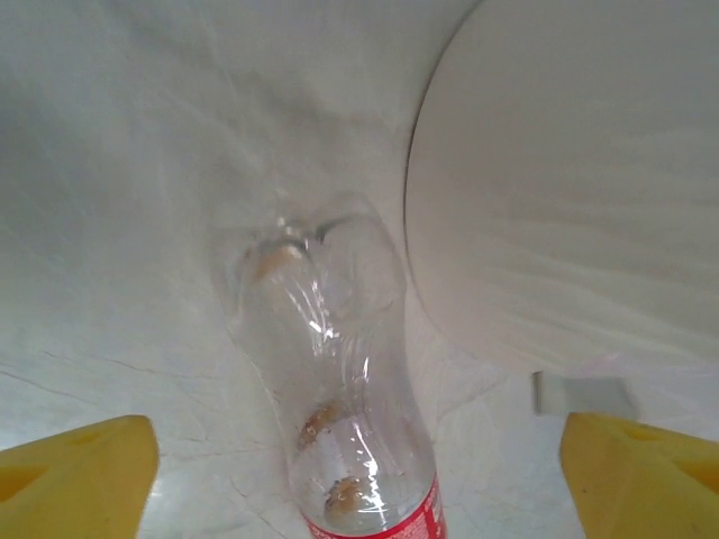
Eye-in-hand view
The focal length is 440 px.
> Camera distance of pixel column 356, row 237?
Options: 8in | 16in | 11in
8in
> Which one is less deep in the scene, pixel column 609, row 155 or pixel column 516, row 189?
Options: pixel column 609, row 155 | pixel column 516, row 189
pixel column 609, row 155
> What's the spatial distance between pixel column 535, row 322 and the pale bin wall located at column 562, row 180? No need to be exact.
2in
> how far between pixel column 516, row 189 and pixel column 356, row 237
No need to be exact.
3in
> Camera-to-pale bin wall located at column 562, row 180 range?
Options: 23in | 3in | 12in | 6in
6in
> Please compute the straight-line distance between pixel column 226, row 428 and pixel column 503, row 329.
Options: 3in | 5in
5in
